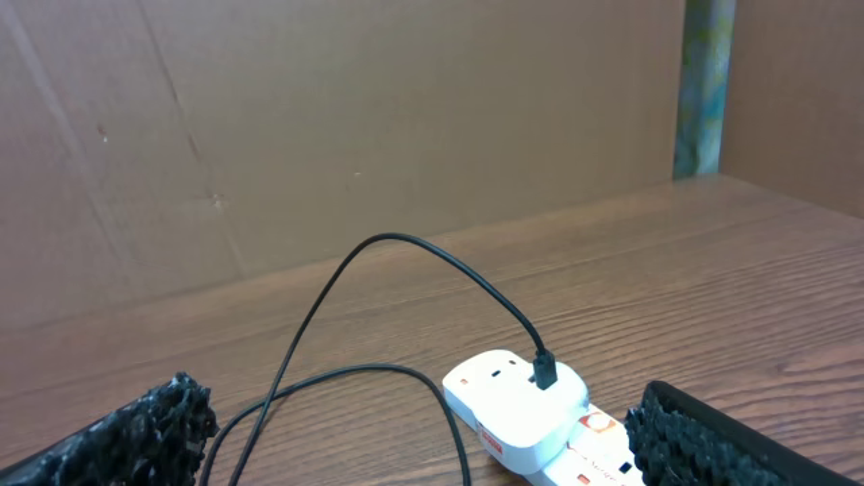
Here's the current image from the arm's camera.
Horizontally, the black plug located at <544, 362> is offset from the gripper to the right.
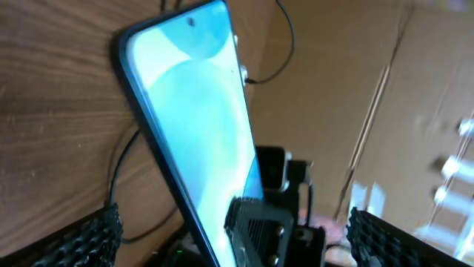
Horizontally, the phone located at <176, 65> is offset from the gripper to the left.
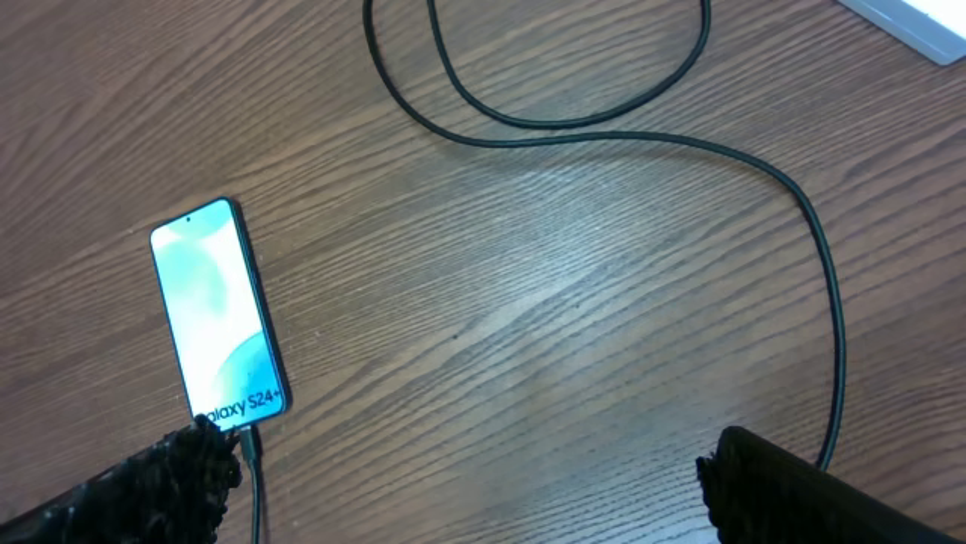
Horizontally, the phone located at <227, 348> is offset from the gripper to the left.
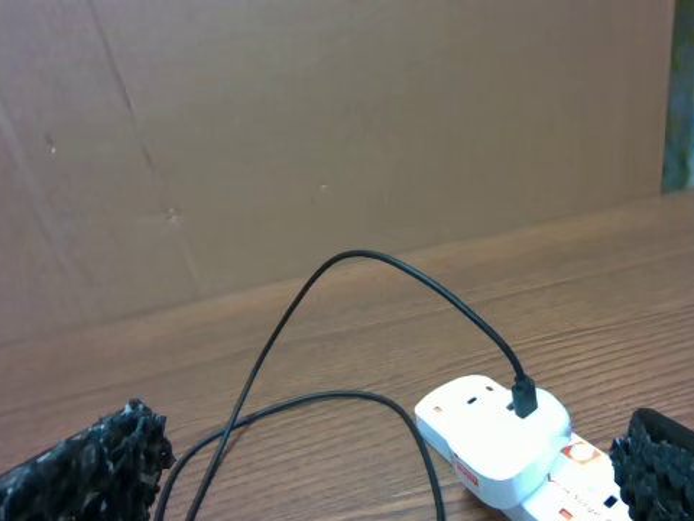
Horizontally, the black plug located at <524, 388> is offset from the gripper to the right.
